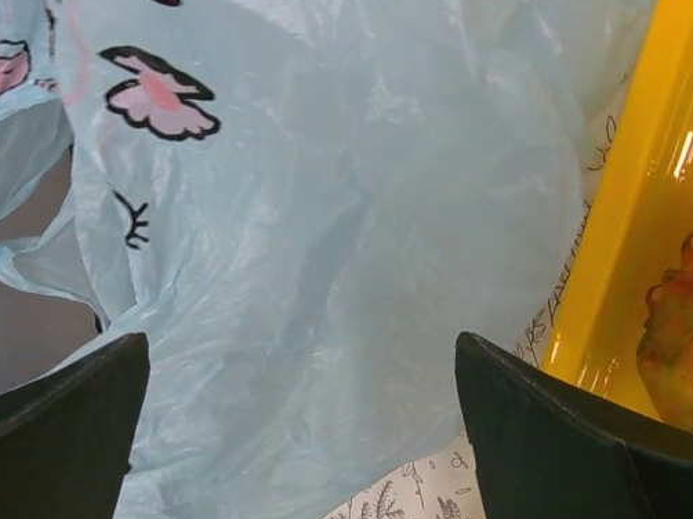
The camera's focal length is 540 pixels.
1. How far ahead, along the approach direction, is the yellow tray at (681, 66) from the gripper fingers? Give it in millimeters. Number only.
67
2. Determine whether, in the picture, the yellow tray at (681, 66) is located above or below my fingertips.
above
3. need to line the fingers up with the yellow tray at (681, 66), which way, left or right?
right
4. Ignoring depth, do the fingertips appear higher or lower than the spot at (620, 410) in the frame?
higher
